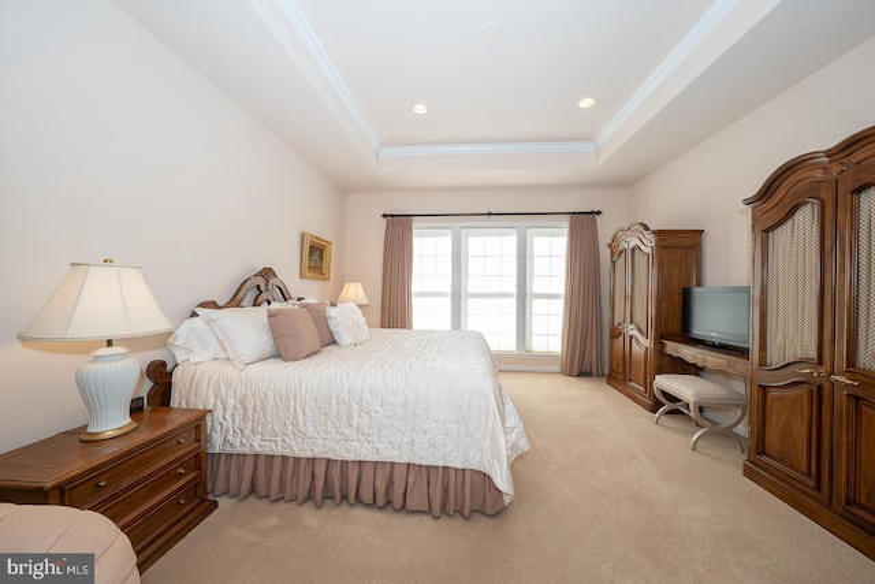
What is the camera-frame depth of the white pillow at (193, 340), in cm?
204.1
